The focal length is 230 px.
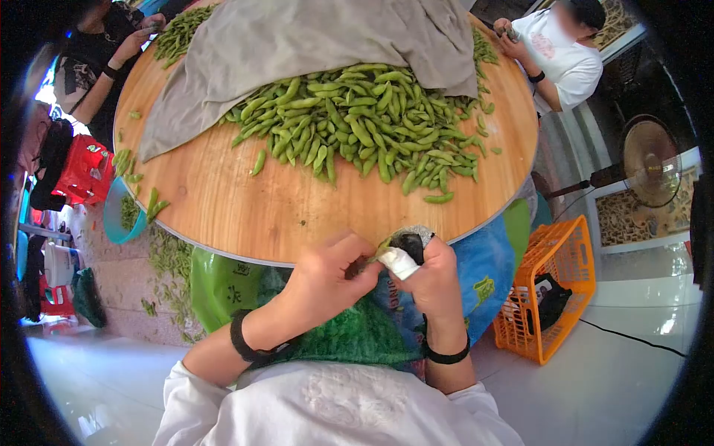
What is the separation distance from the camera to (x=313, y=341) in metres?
0.28

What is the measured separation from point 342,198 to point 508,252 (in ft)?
1.17

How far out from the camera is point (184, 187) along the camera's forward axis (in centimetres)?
25.7

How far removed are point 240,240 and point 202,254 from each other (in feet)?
0.47

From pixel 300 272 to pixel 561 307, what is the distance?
2.664ft

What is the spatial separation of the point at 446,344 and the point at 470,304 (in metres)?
0.15

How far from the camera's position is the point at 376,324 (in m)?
0.32

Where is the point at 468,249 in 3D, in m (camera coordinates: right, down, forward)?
(0.206, 0.048, 0.383)

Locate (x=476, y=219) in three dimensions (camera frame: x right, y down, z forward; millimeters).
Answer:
(188, -7, 325)

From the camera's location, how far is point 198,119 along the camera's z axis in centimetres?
27.3

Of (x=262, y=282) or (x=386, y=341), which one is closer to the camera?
(x=386, y=341)

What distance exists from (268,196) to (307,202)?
0.05 meters

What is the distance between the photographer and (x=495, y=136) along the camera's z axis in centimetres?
36.5

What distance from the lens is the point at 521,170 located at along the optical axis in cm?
36.2

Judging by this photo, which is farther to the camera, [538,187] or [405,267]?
[538,187]

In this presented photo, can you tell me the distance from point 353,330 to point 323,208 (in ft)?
0.56

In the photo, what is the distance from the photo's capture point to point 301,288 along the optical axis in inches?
7.76

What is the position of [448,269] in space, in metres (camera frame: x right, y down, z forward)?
(0.094, 0.048, 0.218)

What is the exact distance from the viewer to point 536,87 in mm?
492

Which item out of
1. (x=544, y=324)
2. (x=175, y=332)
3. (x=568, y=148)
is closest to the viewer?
(x=544, y=324)

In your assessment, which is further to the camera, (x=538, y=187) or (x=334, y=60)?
(x=538, y=187)

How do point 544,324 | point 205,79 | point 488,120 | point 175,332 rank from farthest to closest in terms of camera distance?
point 175,332 > point 544,324 > point 488,120 > point 205,79

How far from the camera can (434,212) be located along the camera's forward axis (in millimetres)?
315
